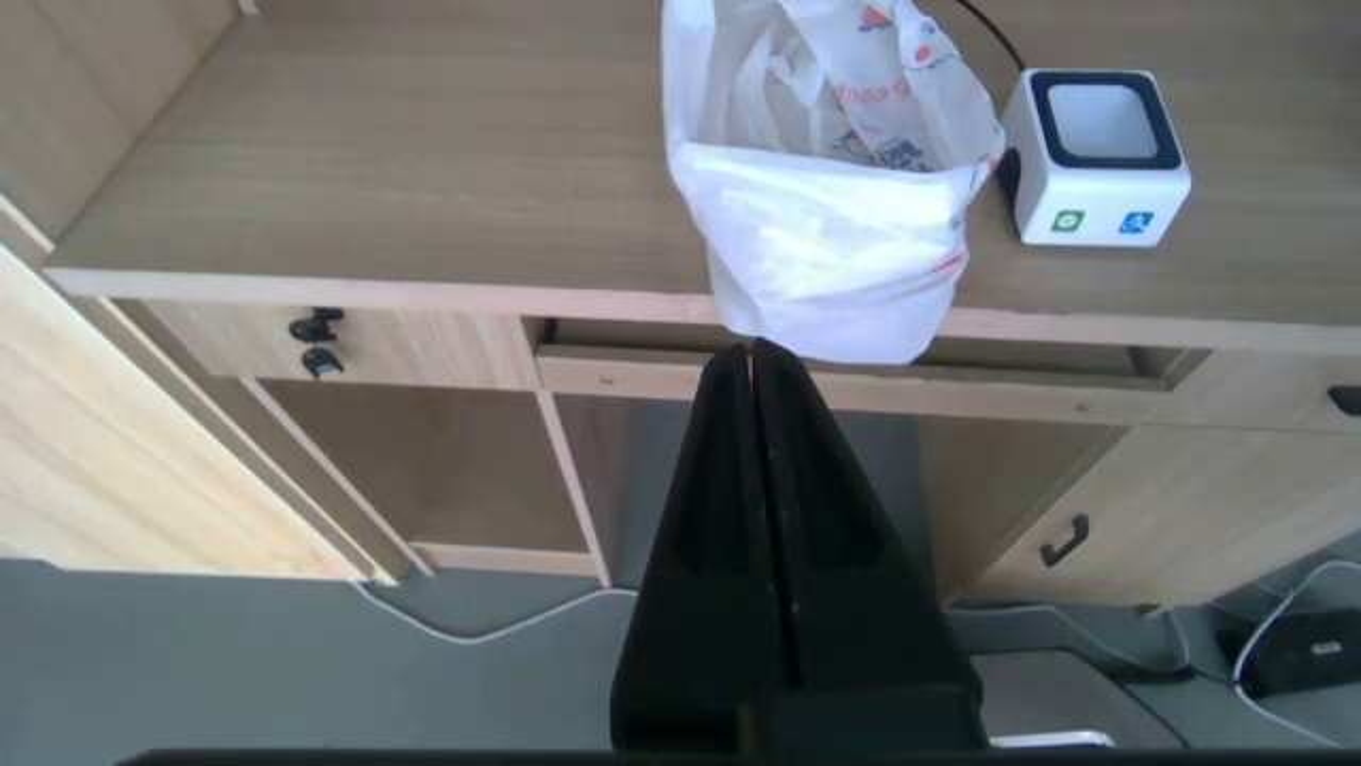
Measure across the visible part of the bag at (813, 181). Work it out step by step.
True size ≈ 17.1 cm
Endpoints: (675, 181), (983, 181)
Size in pixels = 983 - 675 = 308 px
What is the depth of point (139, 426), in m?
0.66
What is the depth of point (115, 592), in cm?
109.7
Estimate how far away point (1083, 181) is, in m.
0.45
